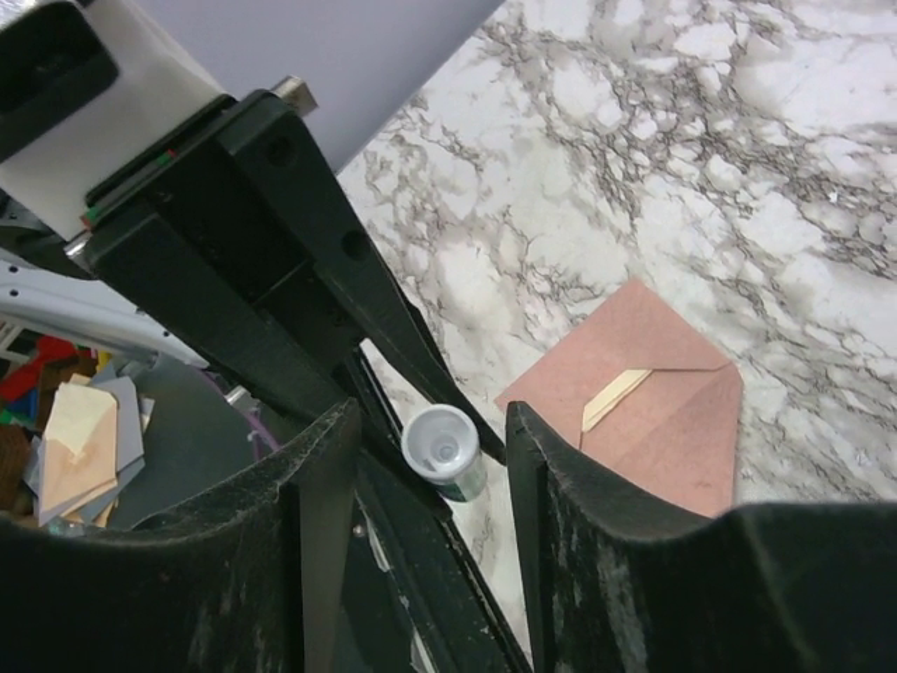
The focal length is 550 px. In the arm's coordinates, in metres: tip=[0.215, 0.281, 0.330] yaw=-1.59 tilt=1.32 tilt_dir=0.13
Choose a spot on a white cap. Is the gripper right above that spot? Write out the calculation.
White cap: at (440, 440)
Going straight down, the gripper lands at: (431, 412)
Gap right in the picture ≈ 0.001 m
Gap up in the picture ≈ -0.008 m
Picture right, in the arm's axes = (cos(yaw), sin(yaw)) = (cos(-1.59), sin(-1.59)) = (-0.019, -1.000)
Picture up, in the arm's axes = (-sin(yaw), cos(yaw)) = (1.000, -0.019)
Move = gap right * picture right + gap up * picture up = 0.001 * (-0.019, -1.000) + (-0.008) * (1.000, -0.019) = (-0.008, -0.001) m
Goal = tip + move = (0.215, 0.281) + (-0.008, -0.001) = (0.207, 0.280) m
Distance to move = sqrt((-0.008)^2 + (-0.001)^2) = 0.008 m
Lined up (within 0.02 m)? 0.008 < 0.02, so yes
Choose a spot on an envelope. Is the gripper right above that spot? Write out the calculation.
Envelope: at (667, 435)
Going straight down, the gripper lands at: (431, 412)
Gap right in the picture ≈ 0.015 m
Gap up in the picture ≈ 0.056 m (as if seen from straight overhead; perspective puts the point's pixel below the landing spot)
Picture right, in the arm's axes = (cos(yaw), sin(yaw)) = (cos(-1.59), sin(-1.59)) = (-0.019, -1.000)
Picture up, in the arm's axes = (-sin(yaw), cos(yaw)) = (1.000, -0.019)
Move = gap right * picture right + gap up * picture up = 0.015 * (-0.019, -1.000) + 0.056 * (1.000, -0.019) = (0.056, -0.016) m
Goal = tip + move = (0.215, 0.281) + (0.056, -0.016) = (0.271, 0.265) m
Distance to move = sqrt(0.056^2 + (-0.016)^2) = 0.058 m
Lined up (within 0.02 m)? 0.058 >= 0.02, so no
